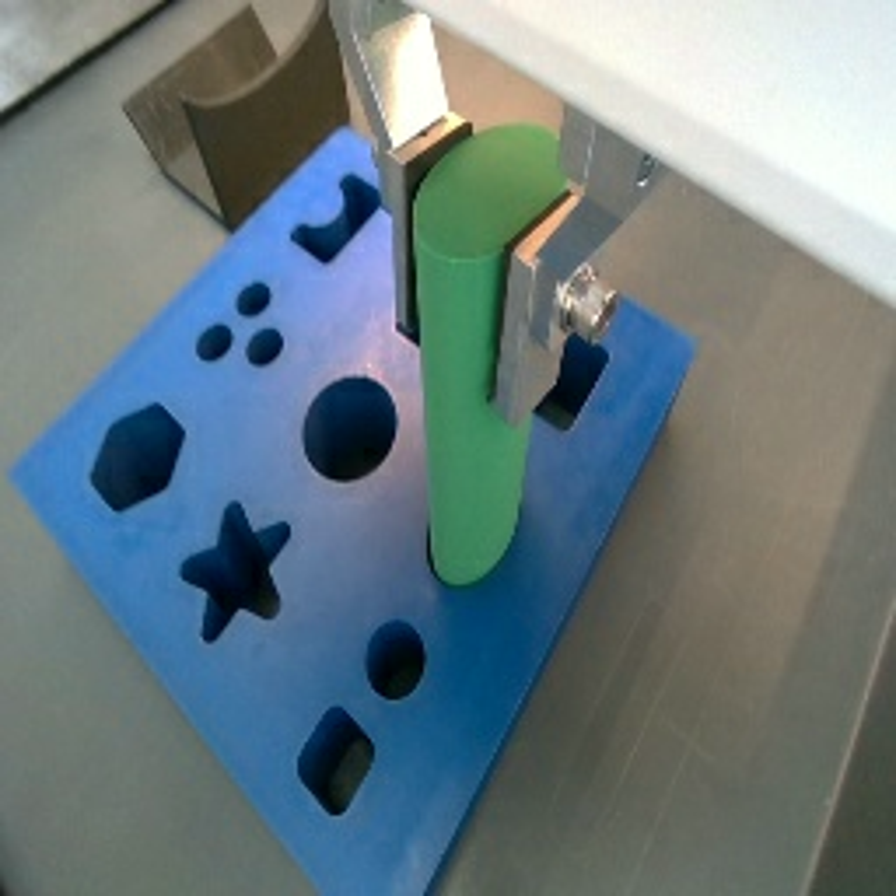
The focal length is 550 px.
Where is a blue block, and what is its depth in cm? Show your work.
Position in the image: (239, 491)
Opposite edges: (105, 373), (556, 643)
Span in pixels = sqrt((556 - 105)^2 + (643 - 373)^2) = 526 px
Real span ≈ 23.2 cm
Distance = focal length * real span / span in pixels = 550 * 23.2 / 526 = 24.3 cm
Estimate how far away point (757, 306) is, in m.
0.327
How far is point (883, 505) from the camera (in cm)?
27.2
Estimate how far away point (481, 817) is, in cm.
22.8
